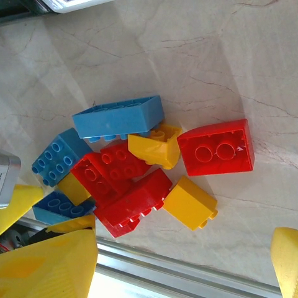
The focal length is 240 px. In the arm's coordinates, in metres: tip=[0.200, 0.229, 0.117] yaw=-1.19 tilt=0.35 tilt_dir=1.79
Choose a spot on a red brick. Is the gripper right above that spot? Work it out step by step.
Red brick: at (218, 147)
Where the gripper would land: (224, 153)
Error right in the image ≈ -0.005 m
Error up in the image ≈ 0.004 m
Image right, in the arm's axes = (cos(yaw), sin(yaw)) = (cos(-1.19), sin(-1.19)) = (0.372, -0.928)
Image up, in the arm's axes = (-sin(yaw), cos(yaw)) = (0.928, 0.372)
Move = error right × image right + error up × image up = -0.005 × (0.372, -0.928) + 0.004 × (0.928, 0.372) = (0.002, 0.006) m
Target = tip + move = (0.200, 0.229) + (0.002, 0.006) = (0.202, 0.235) m
Distance to move = √(0.002² + 0.006²) = 0.006 m
Lined up (within 0.02 m)? 0.006 < 0.02, so yes
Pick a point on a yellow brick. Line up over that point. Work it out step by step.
Yellow brick: at (190, 201)
Where the gripper would land: (224, 153)
Error right in the image ≈ -0.027 m
Error up in the image ≈ -0.051 m
Image right, in the arm's axes = (cos(yaw), sin(yaw)) = (cos(-1.19), sin(-1.19)) = (0.372, -0.928)
Image up, in the arm's axes = (-sin(yaw), cos(yaw)) = (0.928, 0.372)
Move = error right × image right + error up × image up = -0.027 × (0.372, -0.928) + (-0.051) × (0.928, 0.372) = (-0.057, 0.006) m
Target = tip + move = (0.200, 0.229) + (-0.057, 0.006) = (0.143, 0.235) m
Distance to move = √((-0.057)² + 0.006²) = 0.057 m
Already lined up (within 0.02 m)? 0.057 ≥ 0.02, so no
